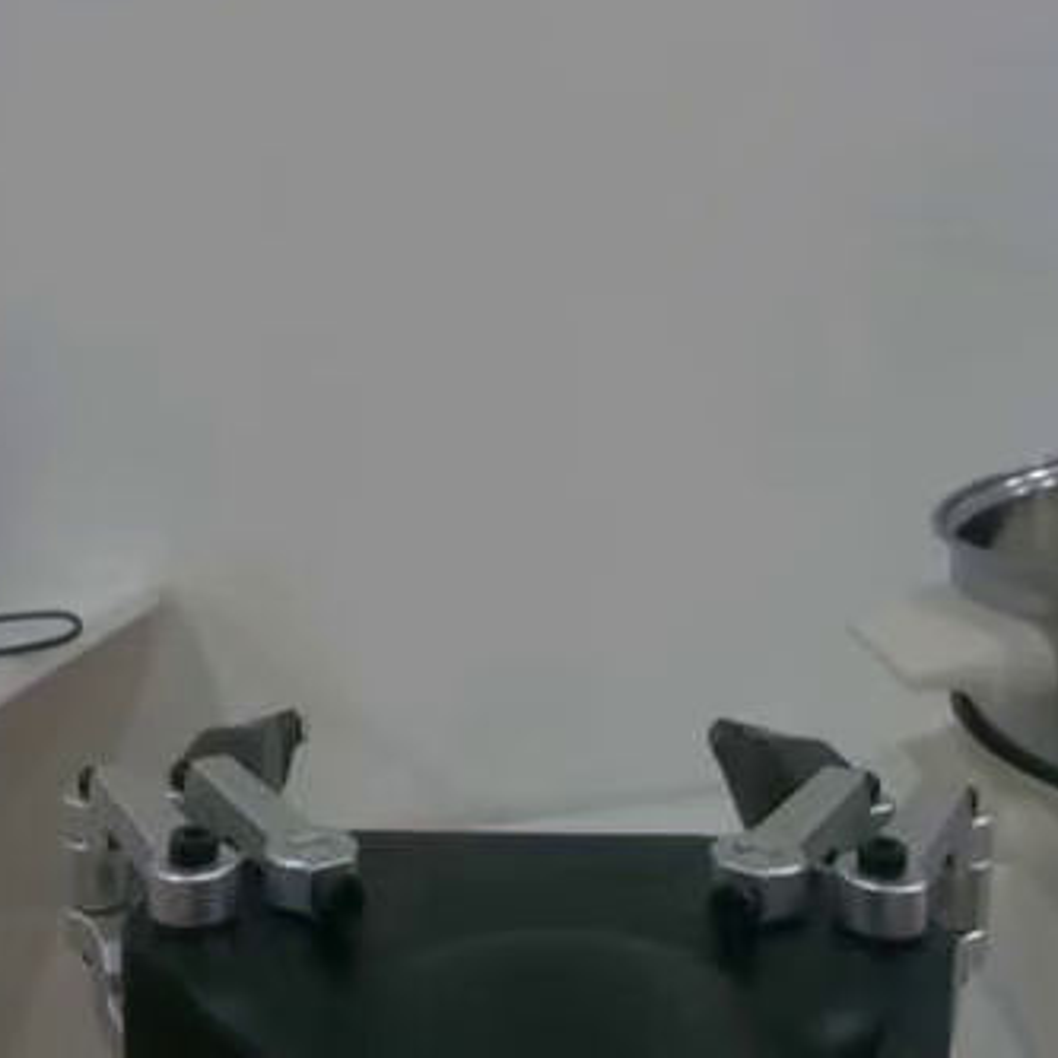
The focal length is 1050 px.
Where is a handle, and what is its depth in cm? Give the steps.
Pixel: (954, 646)
Endpoints: (855, 634), (1049, 644)
Span in the image = sqrt((1049 - 855)^2 + (644 - 634)^2) = 194 px
Physical span: about 6.5 cm
Distance from the camera = focal length * physical span / span in the image = 1050 * 6.5 / 194 = 35.2 cm
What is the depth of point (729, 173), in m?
0.659
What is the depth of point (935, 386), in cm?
65.4
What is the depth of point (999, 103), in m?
0.632
